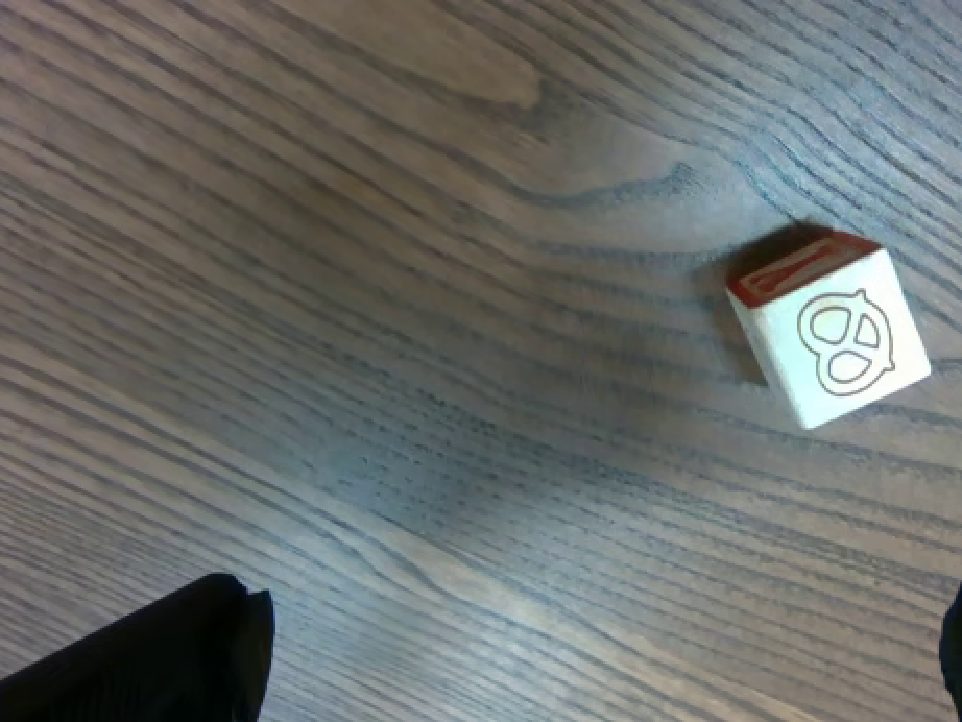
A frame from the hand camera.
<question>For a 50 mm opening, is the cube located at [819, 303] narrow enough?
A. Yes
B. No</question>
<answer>A.</answer>
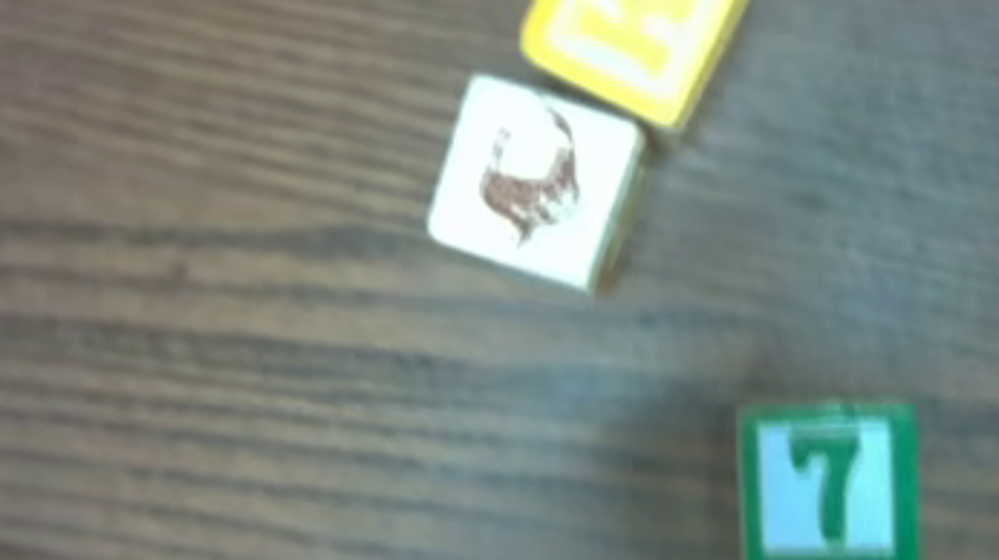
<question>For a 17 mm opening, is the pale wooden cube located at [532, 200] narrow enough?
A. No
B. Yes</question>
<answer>A.</answer>
